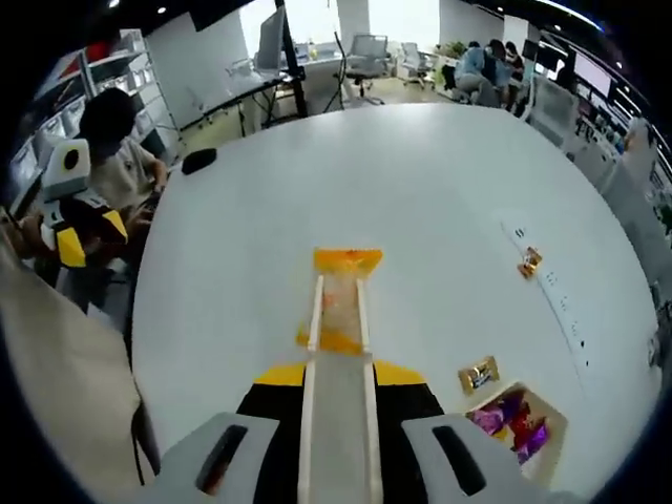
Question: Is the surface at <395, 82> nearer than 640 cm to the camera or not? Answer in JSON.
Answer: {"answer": true}

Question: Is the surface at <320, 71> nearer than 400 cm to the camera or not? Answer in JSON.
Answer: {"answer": true}

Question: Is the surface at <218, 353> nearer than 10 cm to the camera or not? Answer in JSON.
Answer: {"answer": false}

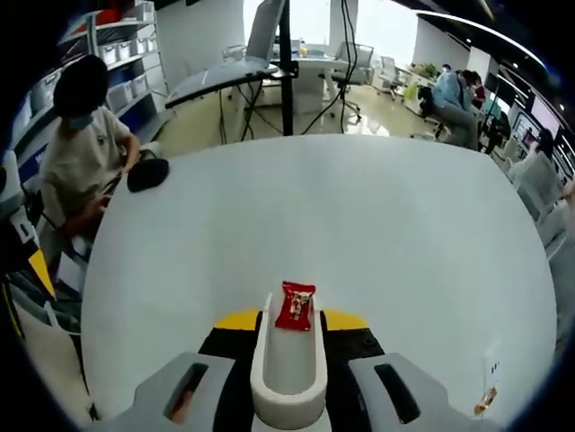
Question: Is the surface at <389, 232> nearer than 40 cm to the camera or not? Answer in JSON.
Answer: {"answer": true}

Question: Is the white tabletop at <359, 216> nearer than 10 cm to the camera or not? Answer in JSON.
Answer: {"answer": false}

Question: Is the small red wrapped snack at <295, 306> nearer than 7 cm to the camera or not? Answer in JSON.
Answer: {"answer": false}

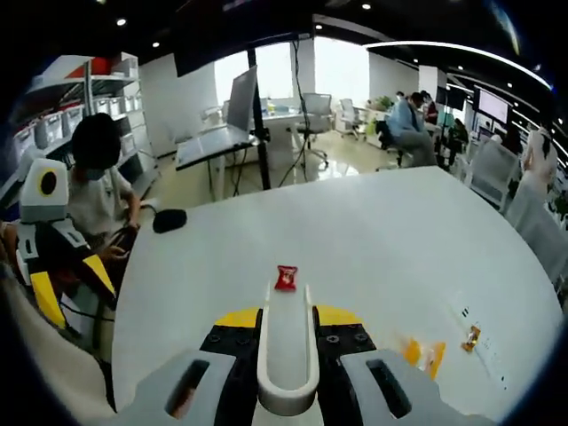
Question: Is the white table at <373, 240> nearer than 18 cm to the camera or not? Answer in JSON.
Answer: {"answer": false}

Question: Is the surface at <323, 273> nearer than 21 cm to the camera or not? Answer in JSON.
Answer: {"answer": false}

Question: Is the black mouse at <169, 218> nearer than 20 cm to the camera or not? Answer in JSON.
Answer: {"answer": false}

